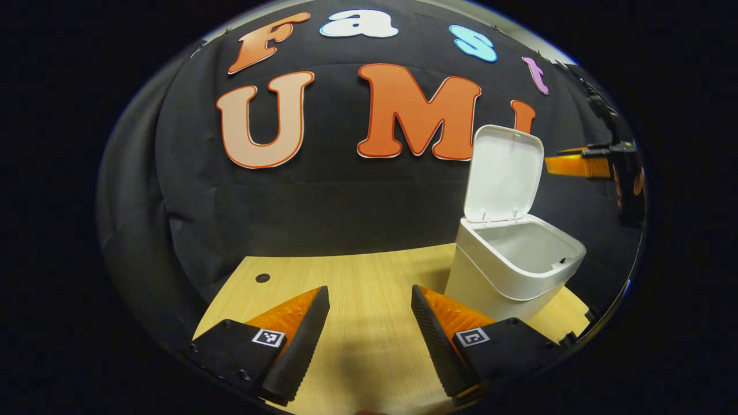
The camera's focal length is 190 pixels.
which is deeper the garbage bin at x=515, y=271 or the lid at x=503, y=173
the lid
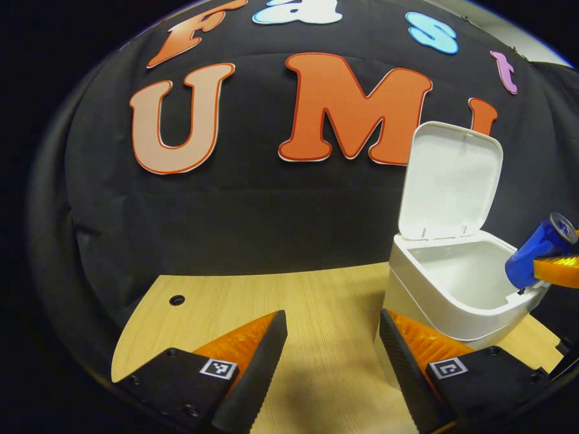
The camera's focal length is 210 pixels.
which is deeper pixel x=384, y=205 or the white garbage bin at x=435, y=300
pixel x=384, y=205
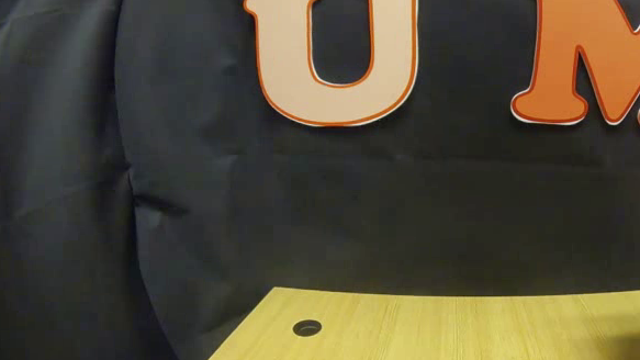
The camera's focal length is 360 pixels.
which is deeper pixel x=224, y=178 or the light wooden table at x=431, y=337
pixel x=224, y=178
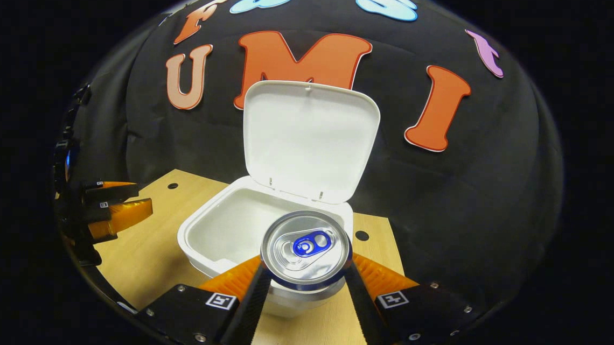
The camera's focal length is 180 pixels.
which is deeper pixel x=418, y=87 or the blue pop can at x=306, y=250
pixel x=418, y=87
